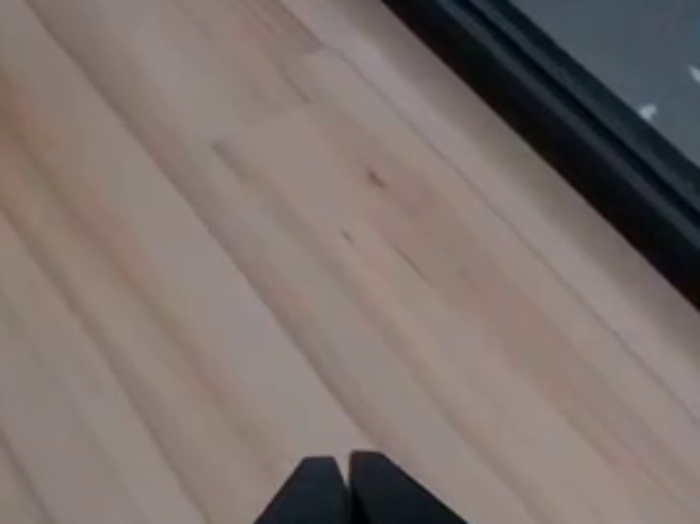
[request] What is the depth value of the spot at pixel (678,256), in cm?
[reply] ~31.7 cm.
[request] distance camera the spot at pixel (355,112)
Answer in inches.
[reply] ~13.3 in.
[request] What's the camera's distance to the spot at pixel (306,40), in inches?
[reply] ~14.1 in.
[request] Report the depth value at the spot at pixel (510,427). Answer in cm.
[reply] ~27.1 cm.
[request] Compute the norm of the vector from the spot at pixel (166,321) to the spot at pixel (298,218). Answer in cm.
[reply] ~6.4 cm.
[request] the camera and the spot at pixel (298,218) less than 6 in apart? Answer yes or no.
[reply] No.
